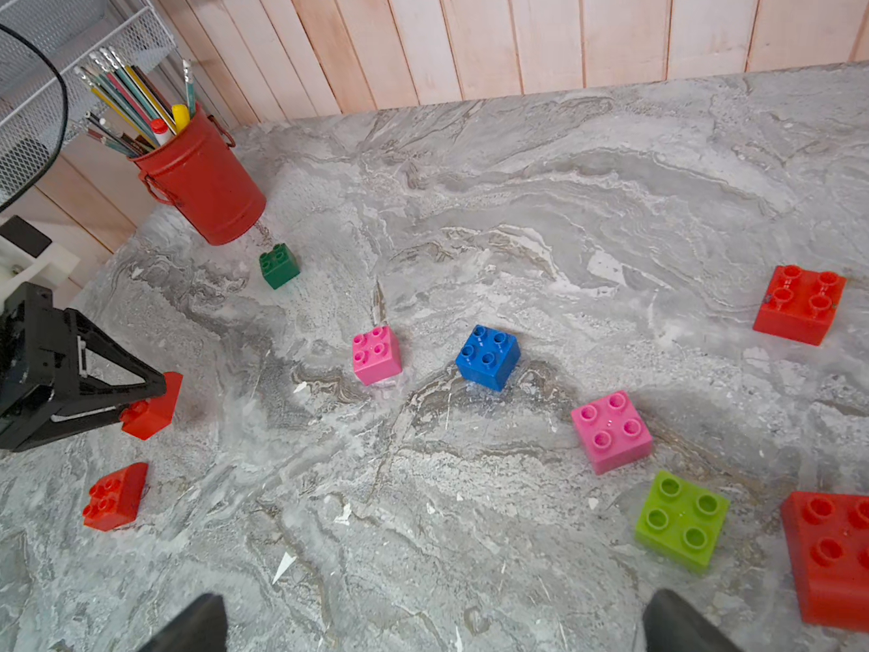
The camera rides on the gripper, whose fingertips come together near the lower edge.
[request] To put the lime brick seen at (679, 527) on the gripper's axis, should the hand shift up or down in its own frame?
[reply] down
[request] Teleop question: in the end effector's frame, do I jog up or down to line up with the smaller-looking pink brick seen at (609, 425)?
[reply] down
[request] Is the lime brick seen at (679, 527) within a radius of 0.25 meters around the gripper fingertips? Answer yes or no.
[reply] yes
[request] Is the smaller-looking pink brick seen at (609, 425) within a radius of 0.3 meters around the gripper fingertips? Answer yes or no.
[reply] yes
